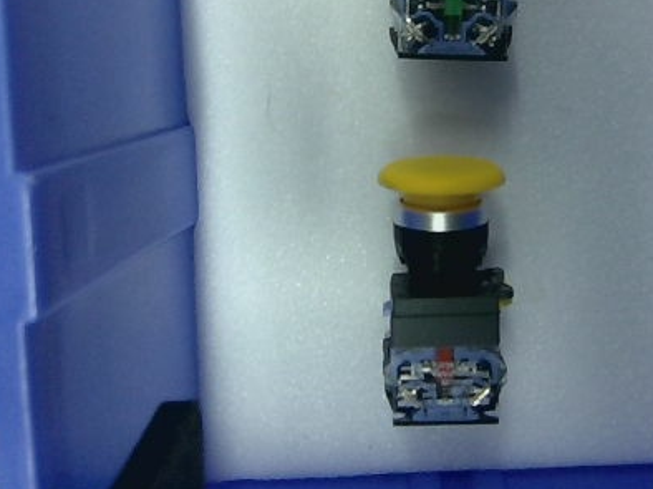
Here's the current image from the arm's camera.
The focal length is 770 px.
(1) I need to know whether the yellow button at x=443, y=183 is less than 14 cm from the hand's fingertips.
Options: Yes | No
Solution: Yes
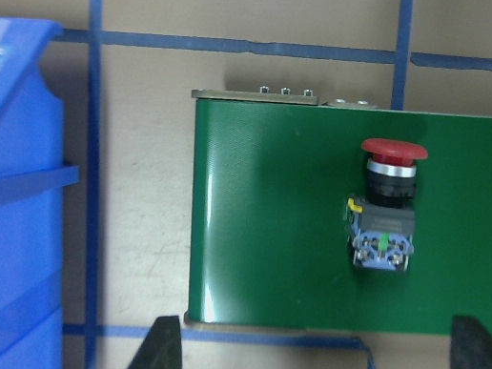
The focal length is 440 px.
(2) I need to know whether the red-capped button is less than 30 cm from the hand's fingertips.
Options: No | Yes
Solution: Yes
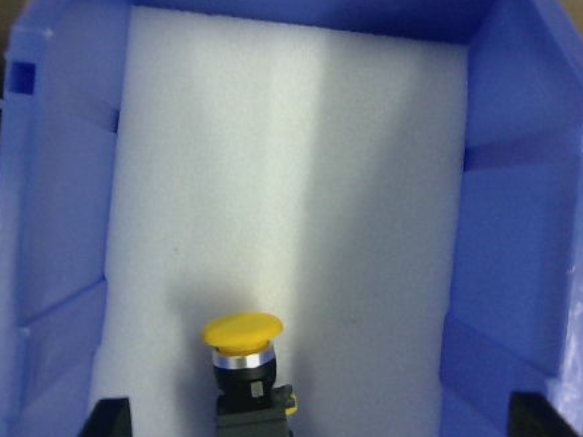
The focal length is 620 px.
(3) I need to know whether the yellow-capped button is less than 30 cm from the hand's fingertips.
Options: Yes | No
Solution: Yes
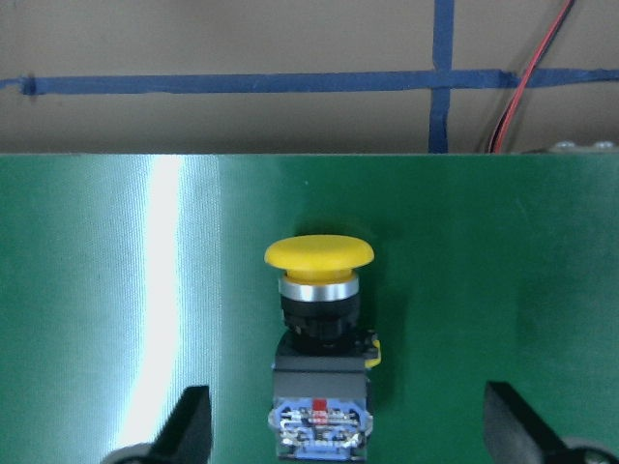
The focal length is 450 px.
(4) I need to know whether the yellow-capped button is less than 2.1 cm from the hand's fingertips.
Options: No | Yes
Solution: No
